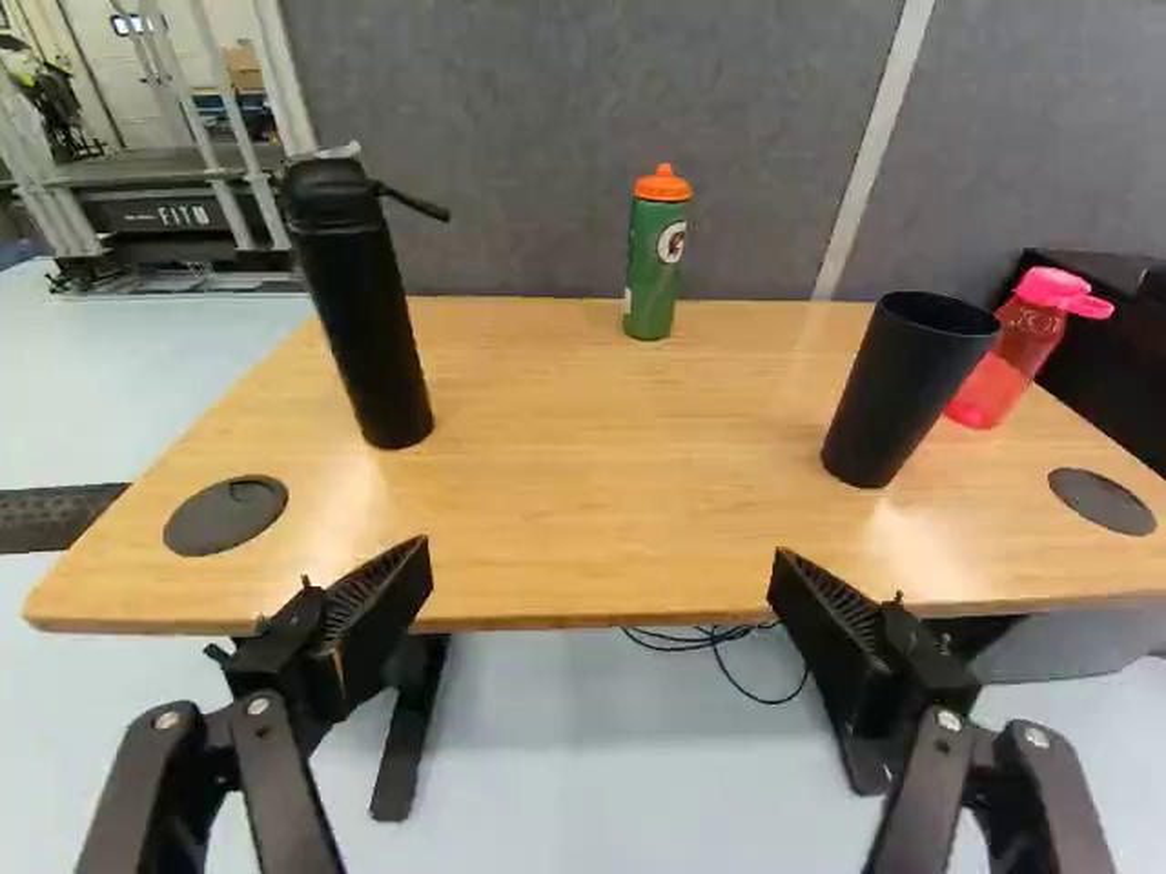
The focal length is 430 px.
[INFO] the grey partition z distance from camera: 649 mm
[INFO] the green bottle breadth: 73 mm
[INFO] farther object (the table | the green bottle): the green bottle
